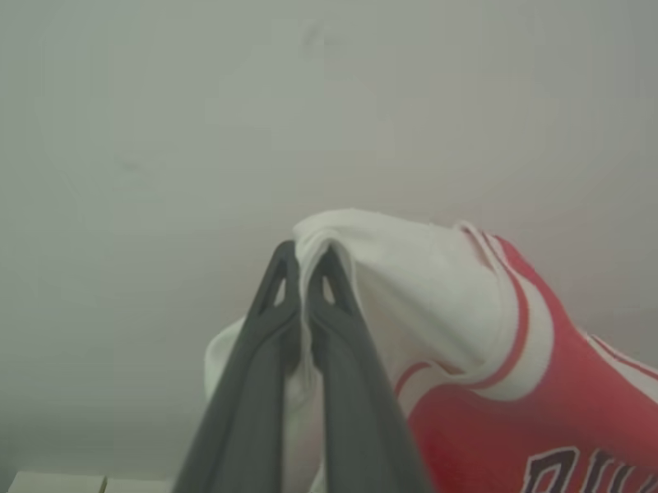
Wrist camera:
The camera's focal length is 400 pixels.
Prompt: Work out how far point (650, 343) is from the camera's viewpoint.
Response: 35.8 centimeters.

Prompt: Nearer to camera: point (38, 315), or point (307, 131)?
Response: Point (307, 131).

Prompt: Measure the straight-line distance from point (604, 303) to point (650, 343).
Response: 7.3 centimeters.

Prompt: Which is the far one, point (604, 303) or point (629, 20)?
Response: Point (604, 303).

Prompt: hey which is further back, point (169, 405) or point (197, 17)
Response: Point (169, 405).

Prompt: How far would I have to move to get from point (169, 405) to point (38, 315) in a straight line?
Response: 13.3 centimeters.

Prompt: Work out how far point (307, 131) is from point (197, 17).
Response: 9.3 centimeters.

